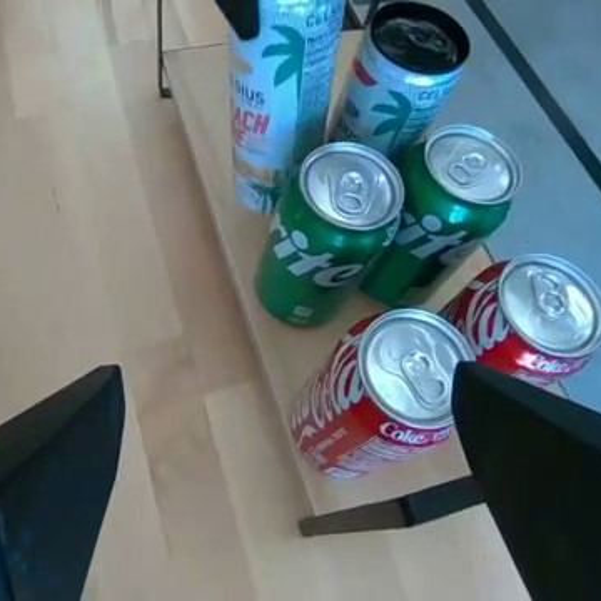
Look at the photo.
Scanning the photo from right to left, which object comes up first: the red Coca-Cola can at (526, 314) or the green can at (333, 226)?
the red Coca-Cola can
Does nudging the red Coca-Cola can at (526, 314) on its right side, as the camera sees it, move it farther or closer, relative to the canned beverage at (371, 416)?
closer
Discarding the one that sits lower in the picture, which of the canned beverage at (371, 416) or the green can at (333, 226) is kept?
the green can
Which of the green can at (333, 226) or the canned beverage at (371, 416) sits with a smaller gap to the image's lower border?
the canned beverage
